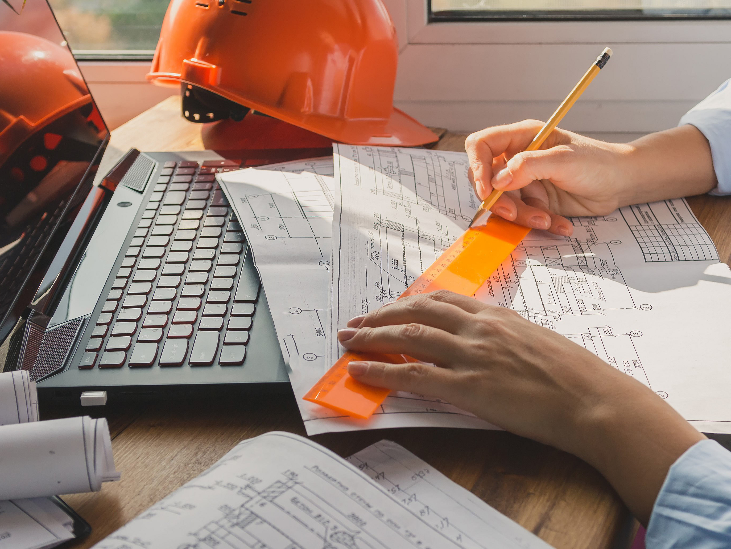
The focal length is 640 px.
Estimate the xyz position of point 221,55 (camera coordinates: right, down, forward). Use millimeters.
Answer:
(-177, -270, 797)

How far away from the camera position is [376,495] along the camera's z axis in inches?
13.6

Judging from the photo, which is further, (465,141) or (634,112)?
(634,112)

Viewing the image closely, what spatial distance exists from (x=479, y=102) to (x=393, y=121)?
9.1 inches

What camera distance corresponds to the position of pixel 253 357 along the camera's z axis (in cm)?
47

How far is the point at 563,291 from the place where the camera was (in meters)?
0.55

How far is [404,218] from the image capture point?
0.65 metres

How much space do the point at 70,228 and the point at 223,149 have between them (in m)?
0.26

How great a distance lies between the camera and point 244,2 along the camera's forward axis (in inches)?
31.1

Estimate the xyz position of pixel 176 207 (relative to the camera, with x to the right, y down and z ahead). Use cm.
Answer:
(-20, -7, 69)

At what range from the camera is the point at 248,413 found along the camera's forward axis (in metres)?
0.46

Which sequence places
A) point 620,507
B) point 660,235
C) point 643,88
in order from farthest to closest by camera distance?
point 643,88 > point 660,235 > point 620,507

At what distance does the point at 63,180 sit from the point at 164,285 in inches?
8.5

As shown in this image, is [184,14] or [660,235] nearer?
[660,235]

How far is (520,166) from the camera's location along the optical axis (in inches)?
25.2

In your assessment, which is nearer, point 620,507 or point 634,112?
point 620,507

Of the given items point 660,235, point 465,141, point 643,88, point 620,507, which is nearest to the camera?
point 620,507

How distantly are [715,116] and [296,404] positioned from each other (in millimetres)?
593

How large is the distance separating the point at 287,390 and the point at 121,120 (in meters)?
0.90

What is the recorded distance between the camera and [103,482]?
399 mm

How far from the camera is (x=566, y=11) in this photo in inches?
39.5

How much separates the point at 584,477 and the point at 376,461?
129 mm

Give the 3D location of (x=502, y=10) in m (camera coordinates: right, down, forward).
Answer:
(0.22, -0.42, 1.02)
